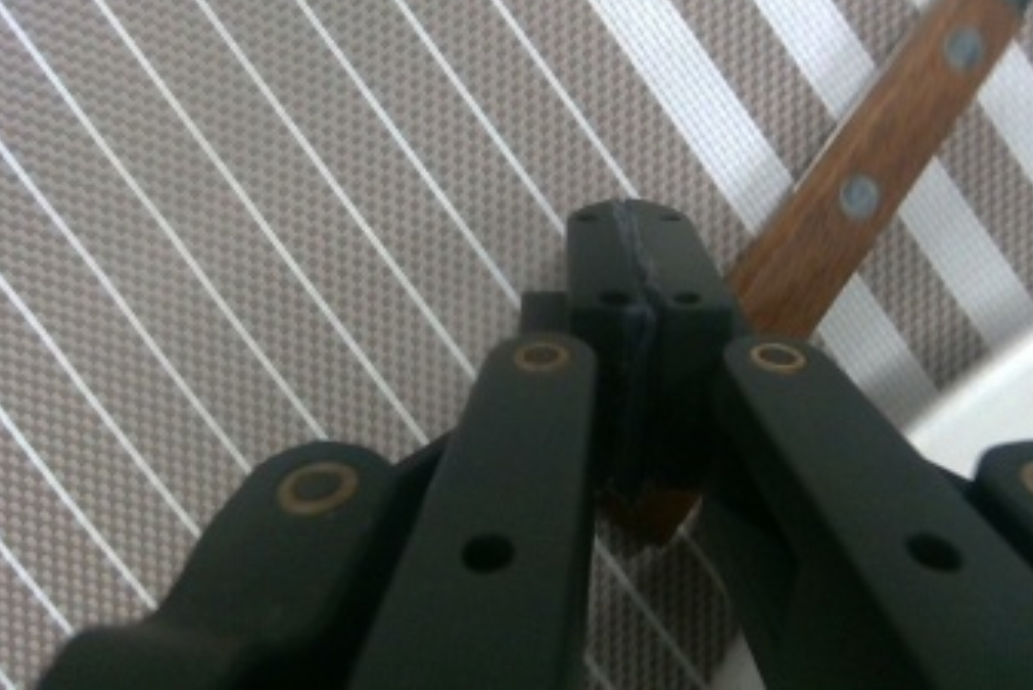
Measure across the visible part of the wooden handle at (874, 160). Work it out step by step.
True size ≈ 1.3 cm
Opposite edges: (836, 132), (909, 187)
Apparent size = √((909 − 836)² + (187 − 132)²) = 91 px
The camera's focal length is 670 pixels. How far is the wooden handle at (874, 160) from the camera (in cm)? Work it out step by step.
Depth = focal length × true size / apparent size = 670 × 1.3 / 91 = 9.6 cm
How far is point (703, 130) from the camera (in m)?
0.107
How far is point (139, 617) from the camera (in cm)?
10.3
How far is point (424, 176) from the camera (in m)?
0.104
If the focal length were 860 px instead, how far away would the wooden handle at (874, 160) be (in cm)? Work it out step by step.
Depth = focal length × true size / apparent size = 860 × 1.3 / 91 = 12.3 cm
